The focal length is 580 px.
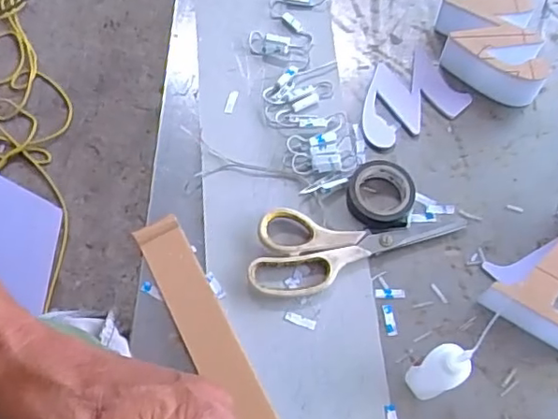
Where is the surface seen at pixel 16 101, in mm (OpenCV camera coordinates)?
(-671, -276, 1493)

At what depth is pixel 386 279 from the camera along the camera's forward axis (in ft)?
1.624

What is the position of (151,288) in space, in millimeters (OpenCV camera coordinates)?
(-109, 68, 499)

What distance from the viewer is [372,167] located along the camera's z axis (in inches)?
20.46

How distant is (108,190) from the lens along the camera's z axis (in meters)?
1.389

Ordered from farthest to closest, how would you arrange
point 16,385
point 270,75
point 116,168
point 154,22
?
point 154,22 > point 116,168 > point 270,75 > point 16,385

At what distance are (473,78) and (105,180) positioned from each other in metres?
1.036

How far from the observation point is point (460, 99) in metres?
0.565

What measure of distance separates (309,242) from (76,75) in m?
1.232

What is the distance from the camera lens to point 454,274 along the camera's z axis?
1.630 feet

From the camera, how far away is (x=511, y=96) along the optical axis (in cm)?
55.2

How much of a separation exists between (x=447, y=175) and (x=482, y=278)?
99 millimetres

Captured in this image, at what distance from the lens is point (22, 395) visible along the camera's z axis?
221mm

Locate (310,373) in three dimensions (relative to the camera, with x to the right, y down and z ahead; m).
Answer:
(0.025, 0.130, 0.462)

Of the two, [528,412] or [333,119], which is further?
[333,119]

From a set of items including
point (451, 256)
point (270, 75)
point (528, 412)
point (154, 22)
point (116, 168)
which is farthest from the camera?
point (154, 22)

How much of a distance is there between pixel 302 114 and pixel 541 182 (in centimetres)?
22.6

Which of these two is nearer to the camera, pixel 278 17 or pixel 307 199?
pixel 307 199

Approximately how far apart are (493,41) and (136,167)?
101.6 cm

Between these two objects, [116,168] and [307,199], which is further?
[116,168]

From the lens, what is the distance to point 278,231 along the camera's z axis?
0.508 metres

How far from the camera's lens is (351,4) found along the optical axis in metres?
0.615

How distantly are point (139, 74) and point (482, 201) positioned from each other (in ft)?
3.878
